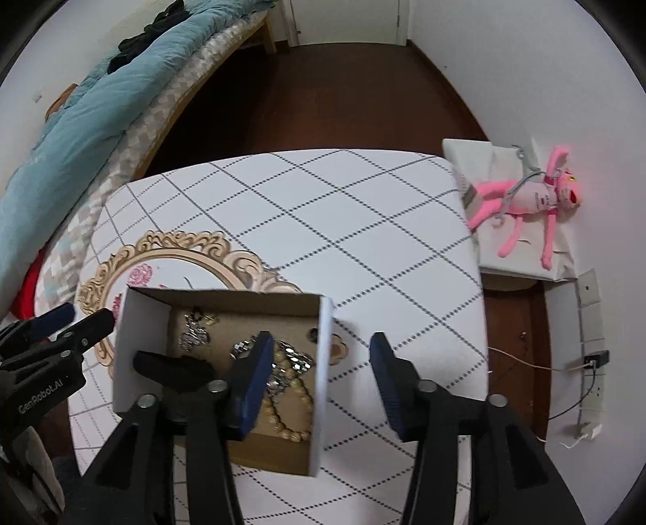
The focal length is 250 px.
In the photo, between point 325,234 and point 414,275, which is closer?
point 414,275

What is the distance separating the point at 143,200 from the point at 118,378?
270 millimetres

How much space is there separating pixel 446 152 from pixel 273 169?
0.575 metres

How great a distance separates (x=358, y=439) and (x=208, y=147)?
3.928 ft

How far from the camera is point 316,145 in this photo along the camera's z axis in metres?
0.888

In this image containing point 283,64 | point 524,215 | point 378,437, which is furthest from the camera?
point 283,64

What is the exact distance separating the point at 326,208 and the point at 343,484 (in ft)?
0.903

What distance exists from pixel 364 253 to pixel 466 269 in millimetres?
107

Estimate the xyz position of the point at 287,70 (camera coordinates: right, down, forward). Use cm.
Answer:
(-20.9, -127.2, 116.1)

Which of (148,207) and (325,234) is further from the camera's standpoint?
(148,207)

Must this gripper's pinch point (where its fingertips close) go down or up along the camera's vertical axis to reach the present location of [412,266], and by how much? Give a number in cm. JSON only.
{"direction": "up", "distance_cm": 4.4}

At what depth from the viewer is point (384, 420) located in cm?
18.4

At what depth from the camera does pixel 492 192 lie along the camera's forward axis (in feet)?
1.647

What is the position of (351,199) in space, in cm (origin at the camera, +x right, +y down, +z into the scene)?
(3.2, -8.1, 25.8)

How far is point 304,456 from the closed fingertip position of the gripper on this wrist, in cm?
9.9

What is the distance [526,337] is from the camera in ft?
1.849

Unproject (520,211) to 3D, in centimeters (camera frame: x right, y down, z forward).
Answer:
(52.5, -16.5, 48.4)

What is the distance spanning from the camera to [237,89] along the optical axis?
3.698 ft

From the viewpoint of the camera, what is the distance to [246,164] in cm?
29.1

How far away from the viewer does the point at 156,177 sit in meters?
0.310

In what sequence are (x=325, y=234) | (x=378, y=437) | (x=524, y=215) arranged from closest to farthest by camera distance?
(x=378, y=437) → (x=325, y=234) → (x=524, y=215)

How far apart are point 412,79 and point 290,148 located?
0.932 metres

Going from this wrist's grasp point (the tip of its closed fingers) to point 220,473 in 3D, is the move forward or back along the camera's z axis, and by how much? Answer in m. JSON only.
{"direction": "back", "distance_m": 0.088}

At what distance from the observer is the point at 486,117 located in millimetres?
707

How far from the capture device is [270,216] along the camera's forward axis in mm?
260

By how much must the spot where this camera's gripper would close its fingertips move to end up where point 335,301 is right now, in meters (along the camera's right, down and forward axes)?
(0.012, -0.012, 0.094)

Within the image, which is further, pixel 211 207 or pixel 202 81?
pixel 202 81
